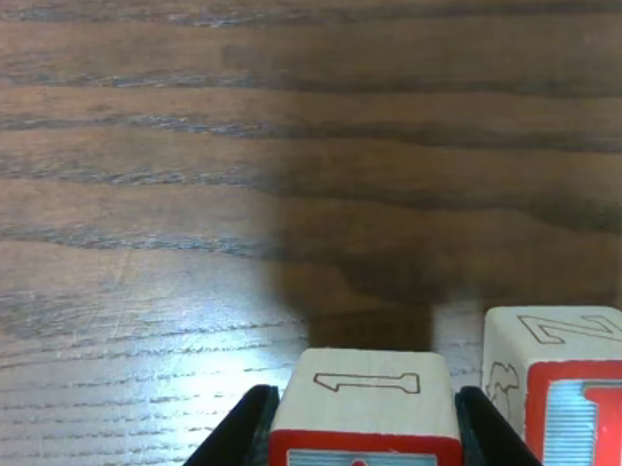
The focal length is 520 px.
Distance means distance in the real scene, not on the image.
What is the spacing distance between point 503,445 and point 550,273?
0.057 meters

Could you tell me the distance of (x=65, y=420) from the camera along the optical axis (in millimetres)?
130

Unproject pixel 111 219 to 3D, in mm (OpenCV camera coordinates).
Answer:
(-44, -3, 121)

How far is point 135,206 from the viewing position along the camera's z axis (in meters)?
0.120

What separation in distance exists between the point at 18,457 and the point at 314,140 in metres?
0.105

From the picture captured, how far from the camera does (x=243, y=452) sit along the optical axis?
0.233ft

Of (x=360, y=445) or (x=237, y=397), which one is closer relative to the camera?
(x=360, y=445)

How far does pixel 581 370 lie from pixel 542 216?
0.125 ft

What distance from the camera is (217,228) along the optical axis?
0.119 meters

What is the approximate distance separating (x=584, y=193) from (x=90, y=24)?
0.112 metres

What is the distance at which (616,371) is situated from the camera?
0.279 feet

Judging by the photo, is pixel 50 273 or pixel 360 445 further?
pixel 50 273

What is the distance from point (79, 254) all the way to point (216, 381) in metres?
0.042

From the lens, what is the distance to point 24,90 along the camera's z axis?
0.386 ft

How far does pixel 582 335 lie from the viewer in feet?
0.314

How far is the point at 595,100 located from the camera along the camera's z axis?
10.6cm

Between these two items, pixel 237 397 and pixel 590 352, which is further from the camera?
pixel 237 397

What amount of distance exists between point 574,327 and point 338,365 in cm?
4.8

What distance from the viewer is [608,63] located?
10.5 cm

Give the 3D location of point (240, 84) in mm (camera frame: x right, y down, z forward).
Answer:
(-15, -32, 113)

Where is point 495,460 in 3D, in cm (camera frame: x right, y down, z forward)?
(2.4, 2.9, 6.5)
